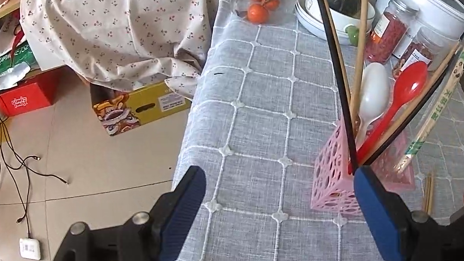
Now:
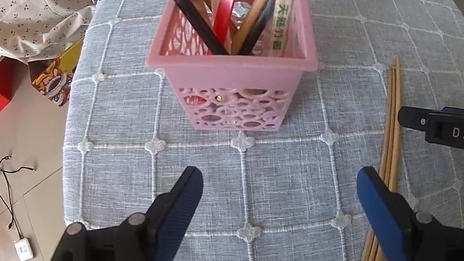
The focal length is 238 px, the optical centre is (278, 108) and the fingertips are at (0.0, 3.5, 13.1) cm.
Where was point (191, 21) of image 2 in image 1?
[350, 150]
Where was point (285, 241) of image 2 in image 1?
out of view
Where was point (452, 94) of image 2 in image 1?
out of view
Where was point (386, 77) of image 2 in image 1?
[424, 183]
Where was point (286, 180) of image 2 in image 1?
[363, 246]
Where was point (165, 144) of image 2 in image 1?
[288, 216]
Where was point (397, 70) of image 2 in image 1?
[431, 178]
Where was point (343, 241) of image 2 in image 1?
out of view
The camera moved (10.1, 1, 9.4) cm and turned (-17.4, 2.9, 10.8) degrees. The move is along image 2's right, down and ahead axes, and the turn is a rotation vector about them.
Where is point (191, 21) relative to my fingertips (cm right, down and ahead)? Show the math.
Match in image 1: (350, 150)
Lens distortion: too large to triangulate
Estimated depth ≈ 11.6 cm
Right of the camera ≈ -4.7 cm
Down from the camera ≈ -4.7 cm
Offset = (right, down, depth) − fingertips = (-4.7, -4.7, 11.6) − (0.0, 3.5, 13.1) = (-4.7, -8.2, -1.5) cm
Between the fingers? no
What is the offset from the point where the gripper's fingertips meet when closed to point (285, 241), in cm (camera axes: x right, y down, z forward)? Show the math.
Match in image 1: out of view, so can't triangulate
Estimated depth ≈ 15.5 cm
Right of the camera ≈ 0.5 cm
Down from the camera ≈ 9.8 cm
Offset = (right, down, depth) − fingertips = (0.5, 9.8, 15.5) − (0.0, 3.5, 13.1) = (0.5, 6.3, 2.4) cm
Between the fingers? no
